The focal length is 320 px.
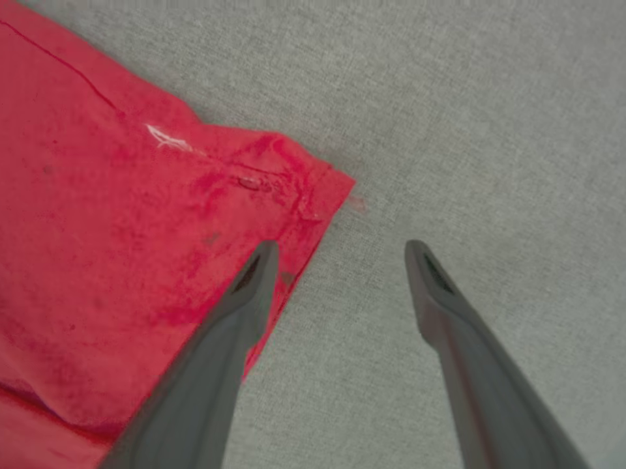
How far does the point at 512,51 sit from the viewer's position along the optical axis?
0.467 ft

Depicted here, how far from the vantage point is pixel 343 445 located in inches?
7.22

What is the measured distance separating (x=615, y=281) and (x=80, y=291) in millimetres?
286

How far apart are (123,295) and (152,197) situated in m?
0.05

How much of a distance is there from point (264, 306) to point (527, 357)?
17.1 cm

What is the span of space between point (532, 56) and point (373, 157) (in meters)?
0.09

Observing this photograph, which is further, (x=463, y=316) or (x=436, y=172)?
(x=436, y=172)

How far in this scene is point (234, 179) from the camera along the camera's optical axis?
14.1cm

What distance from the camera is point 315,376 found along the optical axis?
171 mm

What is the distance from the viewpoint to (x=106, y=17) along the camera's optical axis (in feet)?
0.43

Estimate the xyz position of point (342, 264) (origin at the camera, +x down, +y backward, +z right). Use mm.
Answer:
(15, -156, 14)

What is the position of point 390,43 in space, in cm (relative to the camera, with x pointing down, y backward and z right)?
(-8.6, -13.9, 3.5)

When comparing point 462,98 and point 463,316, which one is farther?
point 462,98

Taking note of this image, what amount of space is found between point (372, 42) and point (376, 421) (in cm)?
19.8

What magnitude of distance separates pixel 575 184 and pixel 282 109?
6.17 inches

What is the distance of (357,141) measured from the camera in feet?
0.48

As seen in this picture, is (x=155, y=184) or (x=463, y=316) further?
(x=155, y=184)

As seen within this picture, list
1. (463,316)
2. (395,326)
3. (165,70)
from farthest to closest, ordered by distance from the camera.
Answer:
(395,326) > (165,70) > (463,316)

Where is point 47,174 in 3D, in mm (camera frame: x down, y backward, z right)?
(-26, -139, -113)

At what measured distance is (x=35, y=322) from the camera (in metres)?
0.15

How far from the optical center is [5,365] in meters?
0.15

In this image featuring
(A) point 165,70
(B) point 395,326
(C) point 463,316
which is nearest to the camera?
(C) point 463,316

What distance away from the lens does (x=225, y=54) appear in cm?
13.6
